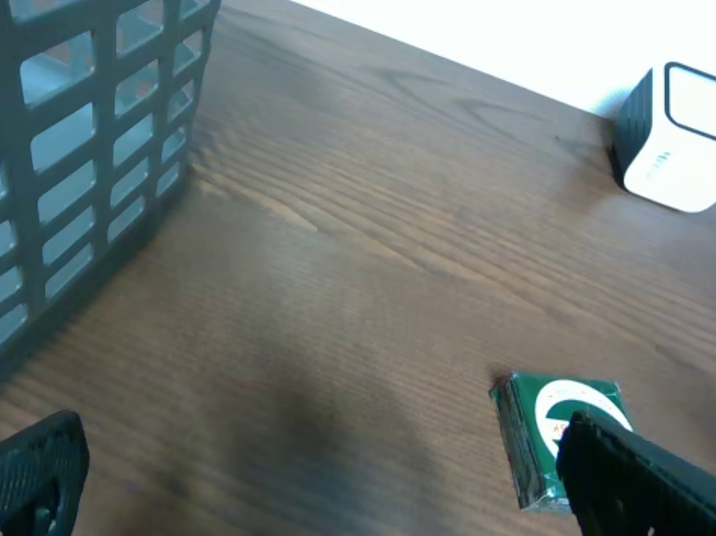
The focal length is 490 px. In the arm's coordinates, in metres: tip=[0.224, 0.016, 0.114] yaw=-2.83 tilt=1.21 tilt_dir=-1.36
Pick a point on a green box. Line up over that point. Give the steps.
Green box: at (537, 399)
Going straight down, the gripper lands: below the picture
Gap right in the picture ≈ 0.140 m
Gap up in the picture ≈ 0.078 m
Picture right, in the arm's axes = (cos(yaw), sin(yaw)) = (cos(-2.83), sin(-2.83)) = (-0.952, -0.307)
Picture up, in the arm's axes = (-sin(yaw), cos(yaw)) = (0.307, -0.952)
Move = gap right * picture right + gap up * picture up = 0.140 * (-0.952, -0.307) + 0.078 * (0.307, -0.952) = (-0.109, -0.117) m
New position = tip + move = (0.224, 0.016) + (-0.109, -0.117) = (0.115, -0.101) m
Distance to move = sqrt((-0.109)^2 + (-0.117)^2) = 0.160 m
Lined up before moving (within 0.02 m)? 0.160 >= 0.02, so no
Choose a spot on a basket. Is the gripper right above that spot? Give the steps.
Basket: at (17, 95)
Going straight down, the gripper lands: below the picture
Gap right in the picture ≈ -0.080 m
Gap up in the picture ≈ 0.070 m
Picture right, in the arm's axes = (cos(yaw), sin(yaw)) = (cos(-2.83), sin(-2.83)) = (-0.952, -0.307)
Picture up, in the arm's axes = (-sin(yaw), cos(yaw)) = (0.307, -0.952)
Move = gap right * picture right + gap up * picture up = -0.080 * (-0.952, -0.307) + 0.070 * (0.307, -0.952) = (0.098, -0.042) m
New position = tip + move = (0.224, 0.016) + (0.098, -0.042) = (0.322, -0.026) m
Distance to move = sqrt(0.098^2 + (-0.042)^2) = 0.107 m
Lined up (within 0.02 m)? 0.107 >= 0.02, so no
